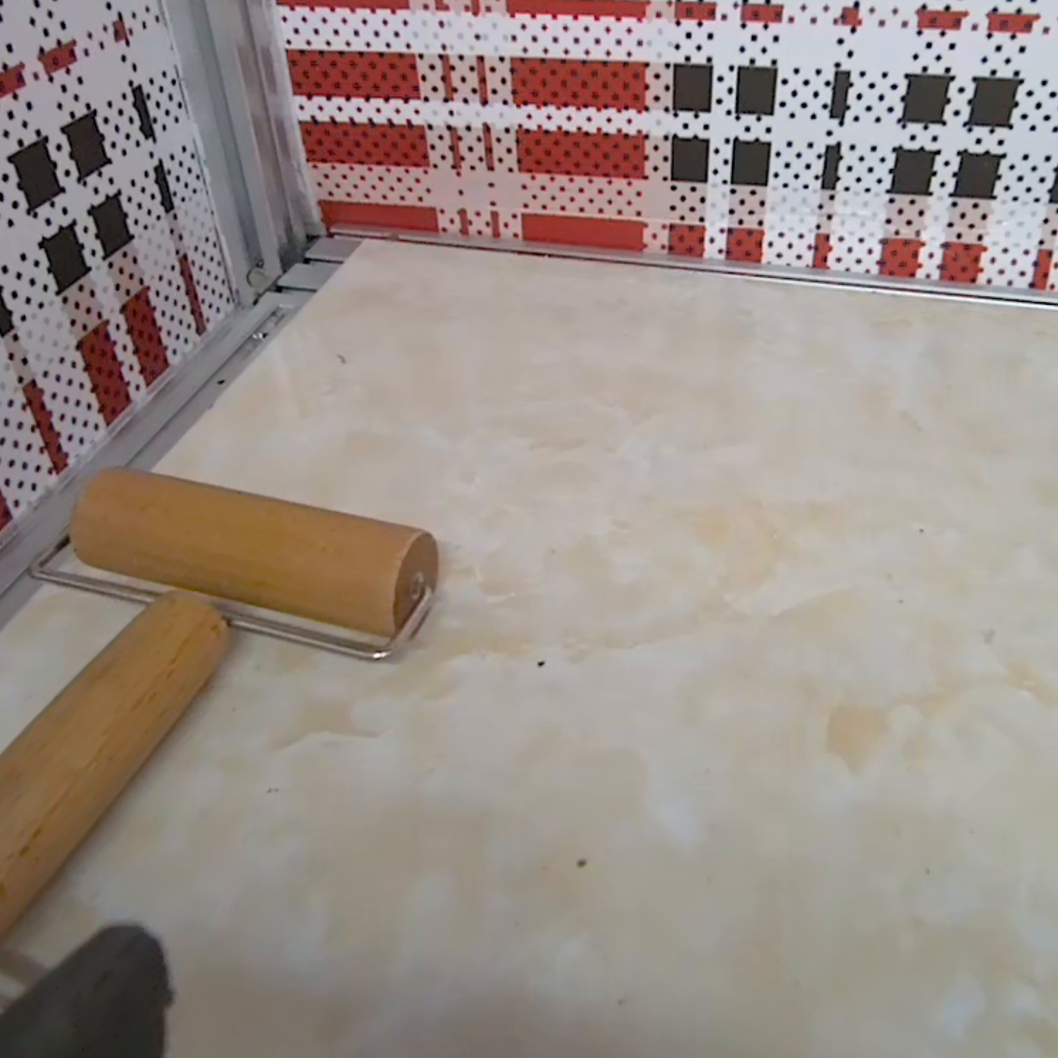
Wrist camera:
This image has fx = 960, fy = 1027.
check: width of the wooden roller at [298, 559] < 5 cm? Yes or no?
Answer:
yes
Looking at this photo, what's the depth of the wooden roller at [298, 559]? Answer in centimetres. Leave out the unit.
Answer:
27.0
